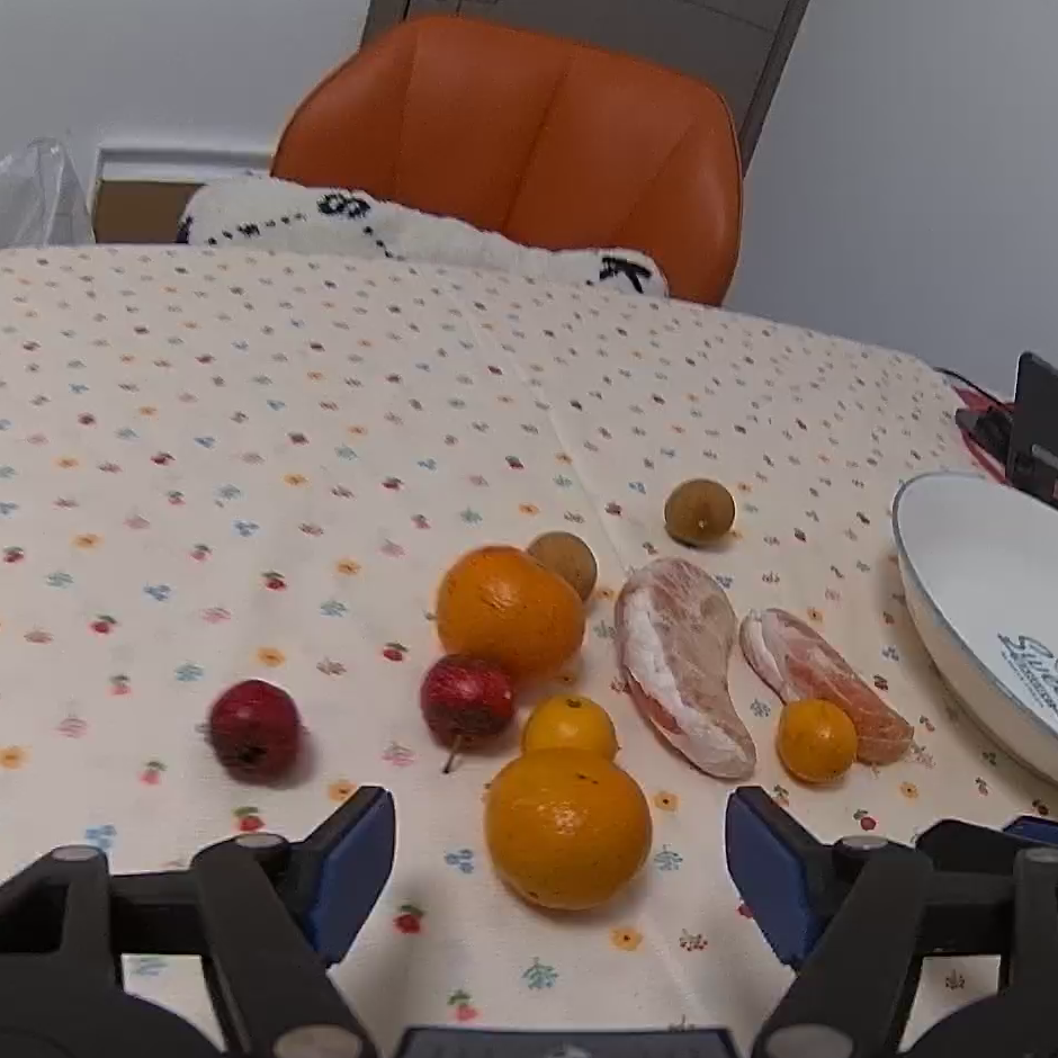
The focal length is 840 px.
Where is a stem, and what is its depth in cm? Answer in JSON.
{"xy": [451, 758], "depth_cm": 22.1}
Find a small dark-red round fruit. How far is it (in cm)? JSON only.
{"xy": [252, 728], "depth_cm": 18.9}
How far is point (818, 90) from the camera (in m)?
1.445
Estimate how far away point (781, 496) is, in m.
0.386
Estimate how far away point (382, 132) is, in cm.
74.5
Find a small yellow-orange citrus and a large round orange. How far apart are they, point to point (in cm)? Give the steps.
Small yellow-orange citrus: pixel (570, 728), depth ≈ 21.5 cm
Large round orange: pixel (566, 826), depth ≈ 18.3 cm
Difference in the image plane ≈ 1.8 cm
Depth difference = 21.5 - 18.3 = 3.2 cm
Distance = sqrt(difference in the image plane^2 + depth difference^2) = sqrt(1.8^2 + 3.2^2) = 3.7 cm
